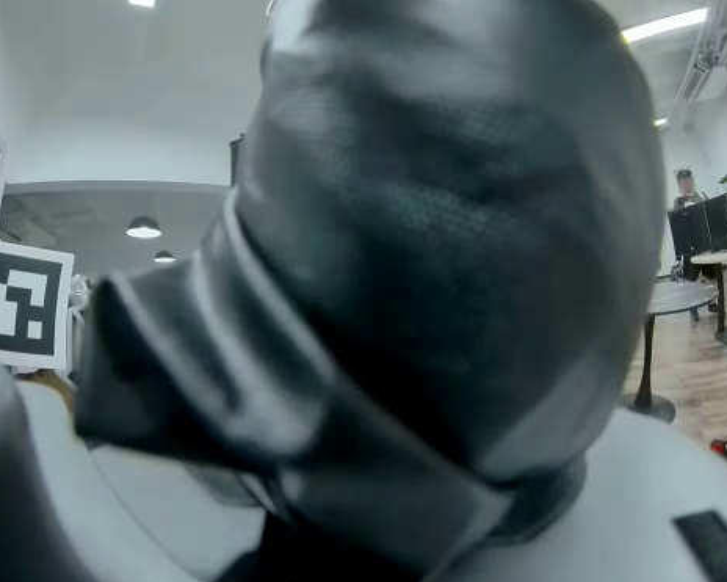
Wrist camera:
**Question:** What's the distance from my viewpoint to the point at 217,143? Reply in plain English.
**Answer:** From the viewpoint of this photo, the point at 217,143 is 1.9 metres away.

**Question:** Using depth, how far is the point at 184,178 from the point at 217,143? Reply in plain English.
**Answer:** The straight-line distance between the point at 184,178 and the point at 217,143 is 0.5 metres.

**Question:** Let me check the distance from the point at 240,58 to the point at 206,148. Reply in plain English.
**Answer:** In the real scene, the point at 240,58 and the point at 206,148 are separated by 1.2 metres, point to point.

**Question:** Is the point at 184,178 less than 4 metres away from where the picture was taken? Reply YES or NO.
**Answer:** YES

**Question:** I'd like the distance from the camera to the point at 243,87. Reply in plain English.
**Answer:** Measured from the camera, the point at 243,87 is 1.9 metres away.

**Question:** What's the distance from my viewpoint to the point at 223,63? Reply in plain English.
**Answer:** The distance between the lens and the point at 223,63 is 1.6 metres.

